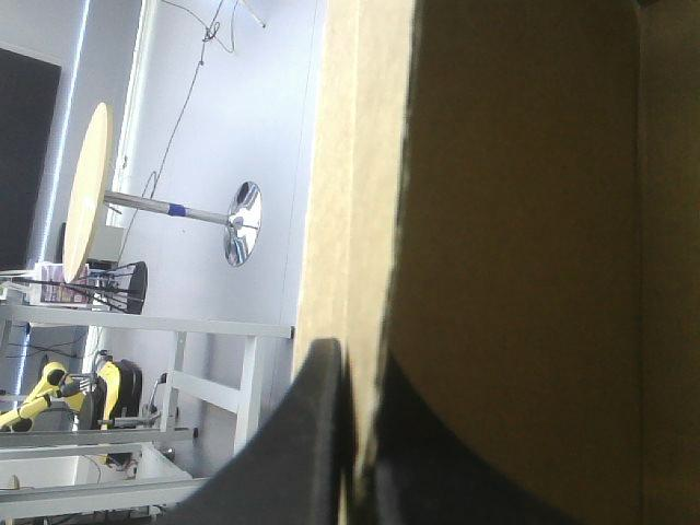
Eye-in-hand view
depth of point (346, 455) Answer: It's roughly 0.09 metres from the lens.
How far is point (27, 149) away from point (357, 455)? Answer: Somewhere around 4.13 metres.
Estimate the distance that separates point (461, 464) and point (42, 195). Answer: Straight line: 4.12 metres.
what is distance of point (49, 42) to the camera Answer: Roughly 3.67 metres.
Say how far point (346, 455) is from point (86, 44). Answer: They're about 4.31 metres apart.
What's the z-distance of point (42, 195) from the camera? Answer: Approximately 3.64 metres.
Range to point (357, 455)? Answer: It's about 0.09 metres away.
